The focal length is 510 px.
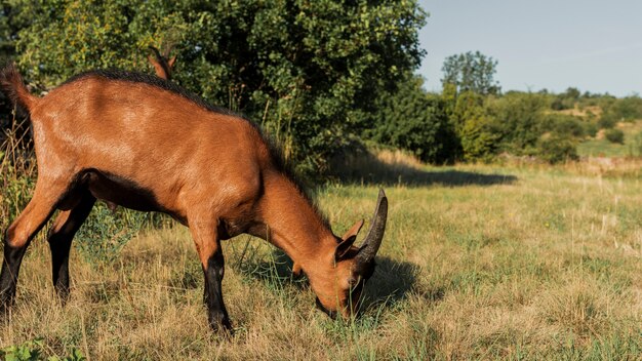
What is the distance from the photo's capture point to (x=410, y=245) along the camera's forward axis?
661cm

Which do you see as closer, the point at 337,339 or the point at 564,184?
the point at 337,339

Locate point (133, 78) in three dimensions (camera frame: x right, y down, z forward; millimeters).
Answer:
(-1433, -782, 3887)

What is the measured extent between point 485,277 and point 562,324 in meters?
1.37

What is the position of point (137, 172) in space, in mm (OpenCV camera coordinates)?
(-1299, -55, 3602)

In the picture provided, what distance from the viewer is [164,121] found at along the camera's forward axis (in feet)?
12.1

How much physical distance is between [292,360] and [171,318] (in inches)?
42.7

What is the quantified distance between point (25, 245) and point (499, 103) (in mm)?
36062

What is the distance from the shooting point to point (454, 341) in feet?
11.5

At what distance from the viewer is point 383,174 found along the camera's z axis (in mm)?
19109

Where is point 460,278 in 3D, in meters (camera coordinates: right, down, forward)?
(1.45, 1.01, 5.24)

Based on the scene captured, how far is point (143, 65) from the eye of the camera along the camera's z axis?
11.1m

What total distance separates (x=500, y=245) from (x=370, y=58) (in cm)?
709

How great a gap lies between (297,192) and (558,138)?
31128 mm

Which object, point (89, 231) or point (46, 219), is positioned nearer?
point (46, 219)

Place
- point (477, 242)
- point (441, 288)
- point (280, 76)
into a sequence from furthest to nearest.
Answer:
point (280, 76), point (477, 242), point (441, 288)

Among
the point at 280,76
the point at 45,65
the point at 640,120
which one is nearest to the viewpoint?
the point at 280,76

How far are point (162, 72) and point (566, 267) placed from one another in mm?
5515

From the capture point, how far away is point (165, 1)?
12258mm

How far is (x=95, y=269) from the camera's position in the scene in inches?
197

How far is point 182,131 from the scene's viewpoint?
3.68m

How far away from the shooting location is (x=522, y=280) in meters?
5.07

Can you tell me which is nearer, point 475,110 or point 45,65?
point 45,65
